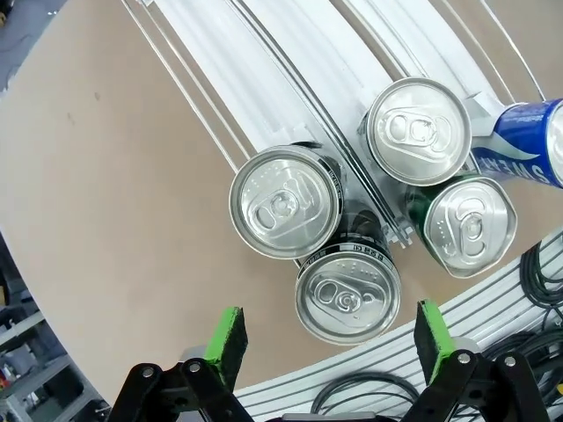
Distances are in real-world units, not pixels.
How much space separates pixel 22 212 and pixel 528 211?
689 millimetres

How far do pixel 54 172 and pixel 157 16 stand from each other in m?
0.25

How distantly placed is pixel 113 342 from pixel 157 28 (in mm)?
430

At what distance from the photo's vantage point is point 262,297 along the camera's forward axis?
332 millimetres

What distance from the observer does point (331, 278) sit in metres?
0.15

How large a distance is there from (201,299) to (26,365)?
3160mm

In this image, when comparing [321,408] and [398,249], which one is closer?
[398,249]

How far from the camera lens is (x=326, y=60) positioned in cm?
25.9

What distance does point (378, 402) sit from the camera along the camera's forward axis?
49.7cm

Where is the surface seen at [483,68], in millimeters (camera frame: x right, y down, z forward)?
(189, -138, 234)

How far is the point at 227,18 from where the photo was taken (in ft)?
0.88

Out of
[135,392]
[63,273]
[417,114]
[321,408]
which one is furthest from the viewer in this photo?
[321,408]

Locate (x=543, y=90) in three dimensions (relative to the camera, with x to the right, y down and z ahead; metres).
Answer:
(0.261, -0.124, 0.222)

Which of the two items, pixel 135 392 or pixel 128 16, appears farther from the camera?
pixel 128 16

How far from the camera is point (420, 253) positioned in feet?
0.94

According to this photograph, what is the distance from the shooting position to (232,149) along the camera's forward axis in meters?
0.30

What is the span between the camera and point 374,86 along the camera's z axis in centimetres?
25.6

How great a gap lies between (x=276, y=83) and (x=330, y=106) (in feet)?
0.18

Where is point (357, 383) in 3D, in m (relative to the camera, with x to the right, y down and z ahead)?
(0.135, 0.297, 0.498)

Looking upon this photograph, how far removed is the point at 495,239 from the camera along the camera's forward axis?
0.14 m

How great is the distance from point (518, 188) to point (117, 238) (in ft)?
1.48

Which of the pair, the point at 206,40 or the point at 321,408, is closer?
the point at 206,40

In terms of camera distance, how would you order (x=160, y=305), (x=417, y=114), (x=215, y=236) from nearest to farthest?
(x=417, y=114) → (x=215, y=236) → (x=160, y=305)
